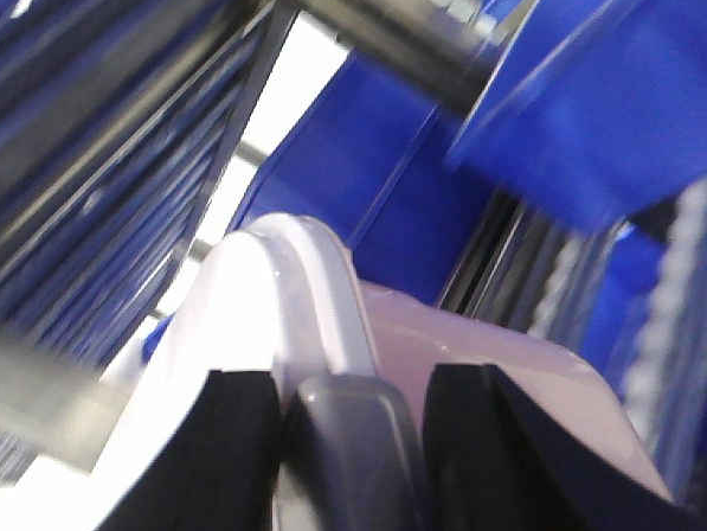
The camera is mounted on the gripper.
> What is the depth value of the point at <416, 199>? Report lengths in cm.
Roughly 87.6 centimetres from the viewpoint.
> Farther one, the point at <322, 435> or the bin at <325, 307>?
The bin at <325, 307> is the more distant one.
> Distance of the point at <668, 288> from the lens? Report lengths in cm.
The camera is 47.2 centimetres from the point at <668, 288>.
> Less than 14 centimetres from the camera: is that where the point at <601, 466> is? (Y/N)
Y
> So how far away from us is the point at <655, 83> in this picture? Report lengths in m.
It's about 0.397 metres away.
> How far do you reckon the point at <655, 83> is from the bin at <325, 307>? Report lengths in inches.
It's about 14.7 inches.
